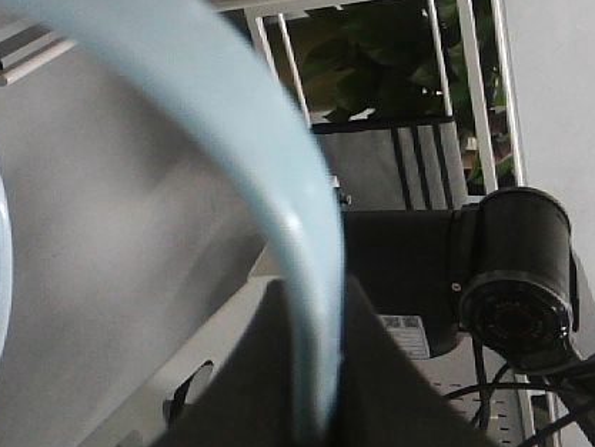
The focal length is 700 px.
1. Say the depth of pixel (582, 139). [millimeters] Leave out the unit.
1110
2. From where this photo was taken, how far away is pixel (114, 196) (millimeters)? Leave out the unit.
1438
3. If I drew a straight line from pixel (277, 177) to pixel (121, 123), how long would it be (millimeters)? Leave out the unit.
1424
